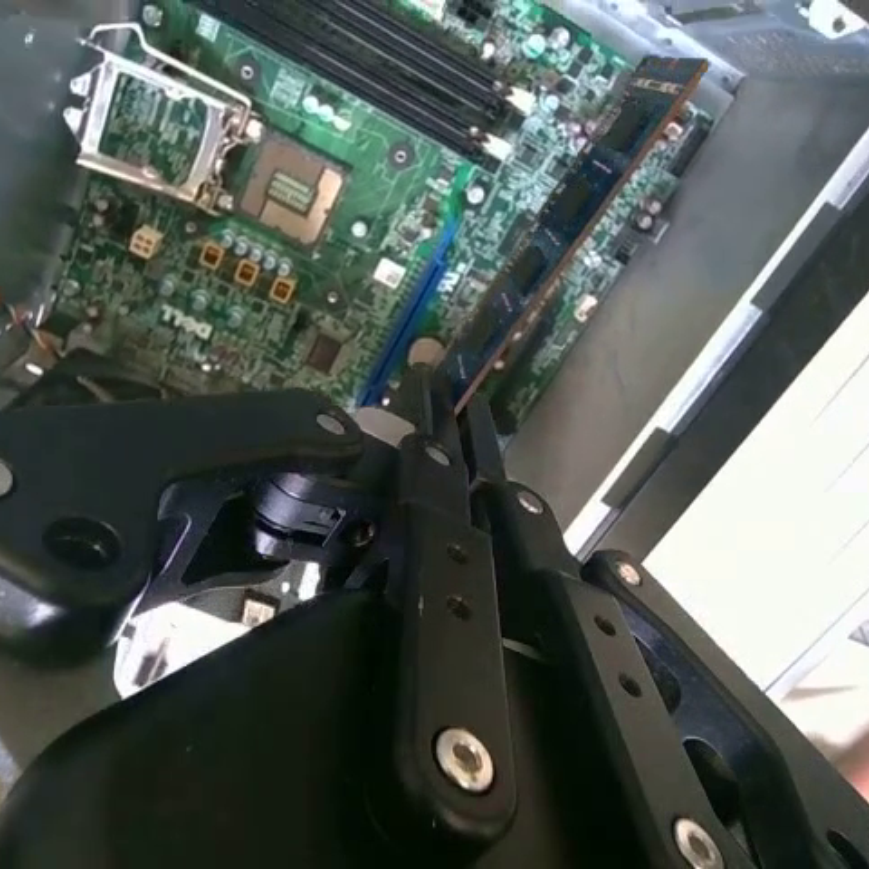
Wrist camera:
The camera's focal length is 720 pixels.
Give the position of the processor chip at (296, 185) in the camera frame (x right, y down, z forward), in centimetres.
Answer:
(-5.6, -11.5, 33.3)
